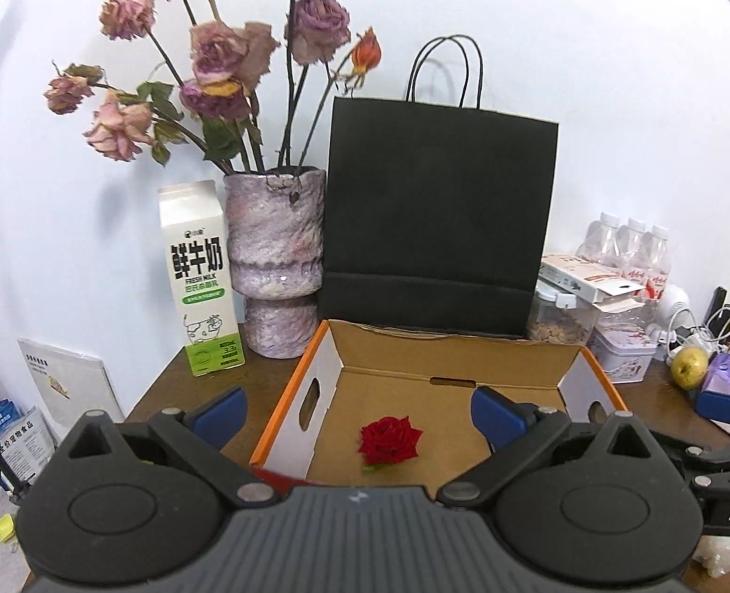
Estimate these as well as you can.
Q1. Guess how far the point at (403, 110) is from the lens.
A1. ~33.0 centimetres

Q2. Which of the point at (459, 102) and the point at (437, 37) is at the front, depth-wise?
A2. the point at (437, 37)

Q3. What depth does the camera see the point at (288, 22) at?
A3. ~22.7 centimetres

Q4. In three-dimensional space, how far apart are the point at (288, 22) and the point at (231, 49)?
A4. ~5.6 centimetres

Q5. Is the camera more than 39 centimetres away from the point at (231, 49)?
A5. nope

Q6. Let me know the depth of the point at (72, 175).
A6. ~46.5 centimetres

